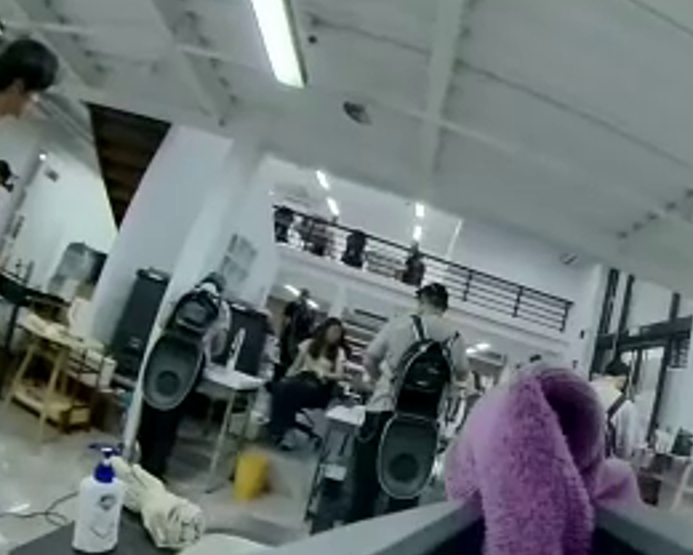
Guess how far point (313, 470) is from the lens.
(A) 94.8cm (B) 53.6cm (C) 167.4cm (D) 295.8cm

D

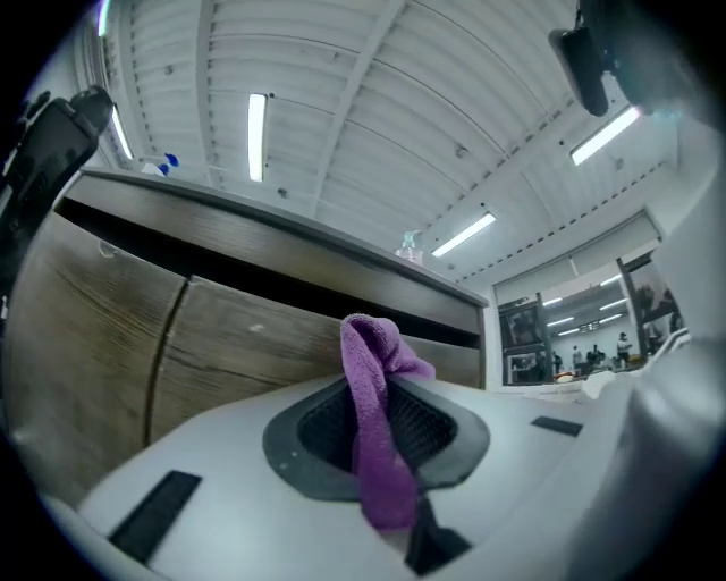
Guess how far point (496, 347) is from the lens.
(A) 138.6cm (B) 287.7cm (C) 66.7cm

B

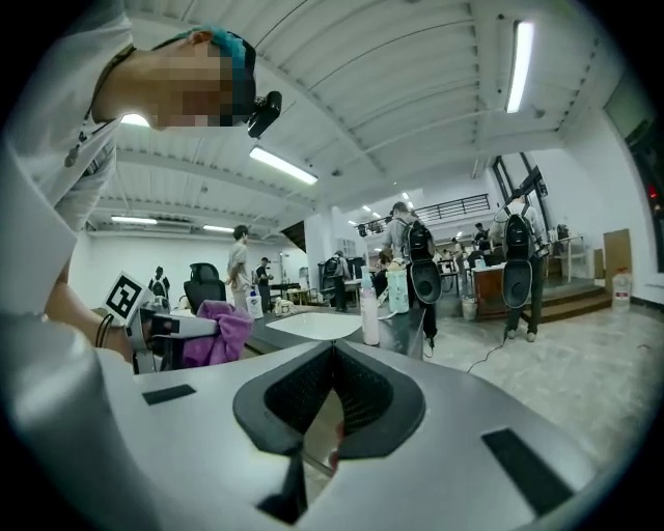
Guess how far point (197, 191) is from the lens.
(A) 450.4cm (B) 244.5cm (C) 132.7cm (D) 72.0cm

B

